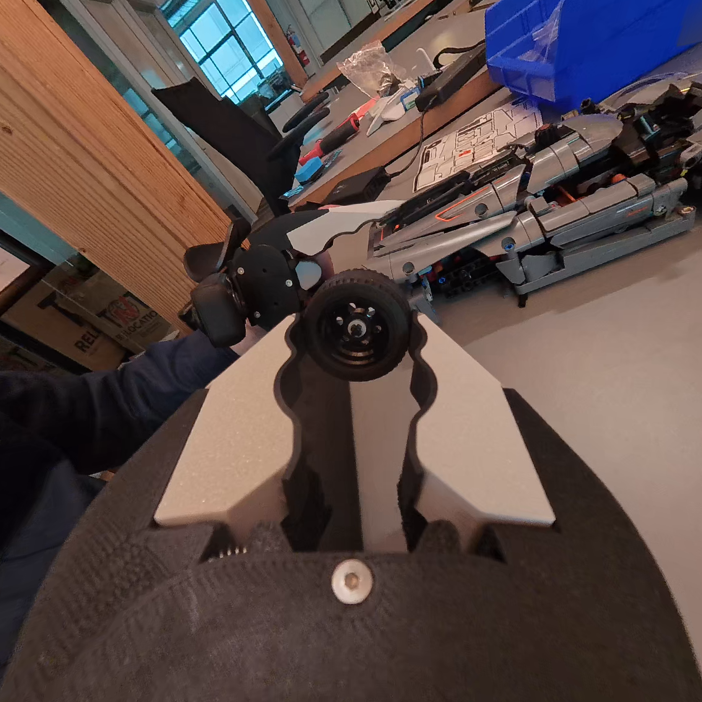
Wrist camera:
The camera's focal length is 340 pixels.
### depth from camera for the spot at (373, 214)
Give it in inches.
Around 10.6 inches

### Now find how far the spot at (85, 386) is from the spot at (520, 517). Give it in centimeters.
Around 48.0 centimeters

